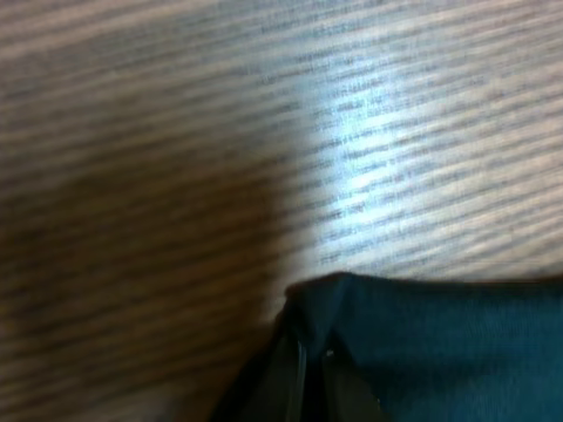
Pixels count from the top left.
distance camera the point at 197,43
Round it. Tell me briefly.
The camera is 9 centimetres from the point at 197,43.

In the actual world, the point at 29,332 is how far from the point at 558,236? Round it. Tell me briefly.
Best guess: 14 centimetres.

depth from camera for the point at 487,88
Round it. Tell me briefly.
Depth: 10 centimetres.

